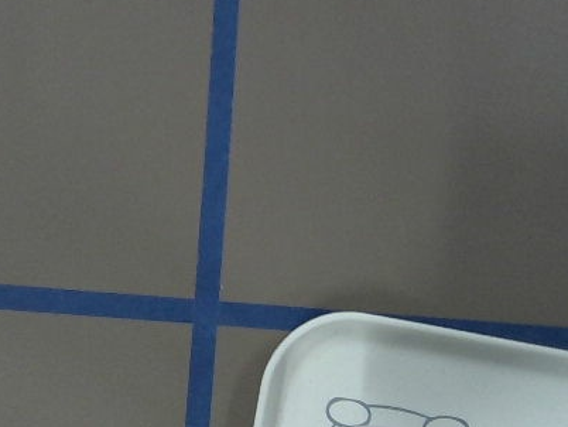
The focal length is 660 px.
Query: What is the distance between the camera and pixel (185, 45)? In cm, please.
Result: 26.5 centimetres.
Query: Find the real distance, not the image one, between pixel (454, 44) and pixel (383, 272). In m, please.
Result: 0.097 metres.
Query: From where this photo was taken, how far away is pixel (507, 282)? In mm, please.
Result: 275 millimetres.
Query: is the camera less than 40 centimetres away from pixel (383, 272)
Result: Yes.
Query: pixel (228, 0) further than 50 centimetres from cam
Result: No.
